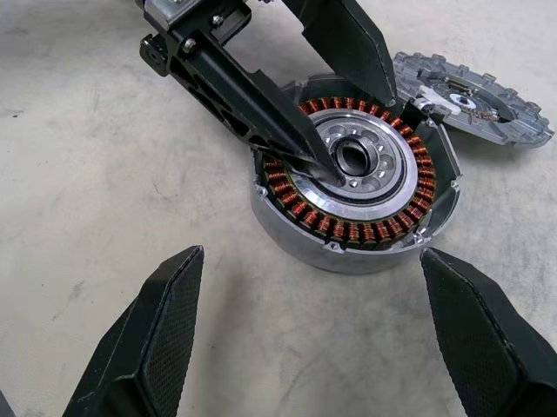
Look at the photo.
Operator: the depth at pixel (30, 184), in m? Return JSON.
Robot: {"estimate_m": 0.153}
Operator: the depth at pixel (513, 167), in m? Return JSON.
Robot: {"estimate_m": 0.186}
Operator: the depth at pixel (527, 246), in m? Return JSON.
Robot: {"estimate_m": 0.161}
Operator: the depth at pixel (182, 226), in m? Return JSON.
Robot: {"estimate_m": 0.149}
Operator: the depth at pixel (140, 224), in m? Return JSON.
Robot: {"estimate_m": 0.148}
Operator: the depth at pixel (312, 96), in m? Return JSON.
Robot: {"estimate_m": 0.166}
